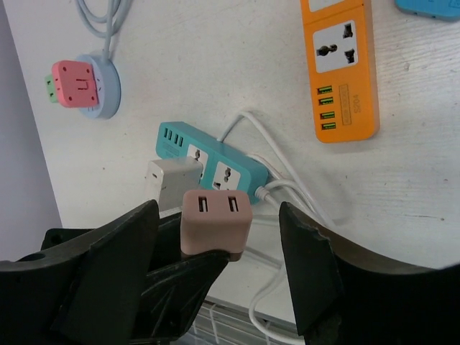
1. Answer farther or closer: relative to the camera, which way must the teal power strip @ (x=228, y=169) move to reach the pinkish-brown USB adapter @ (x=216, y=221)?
closer
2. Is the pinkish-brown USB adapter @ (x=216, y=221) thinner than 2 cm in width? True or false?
false
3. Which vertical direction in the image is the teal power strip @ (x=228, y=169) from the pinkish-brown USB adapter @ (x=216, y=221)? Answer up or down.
up
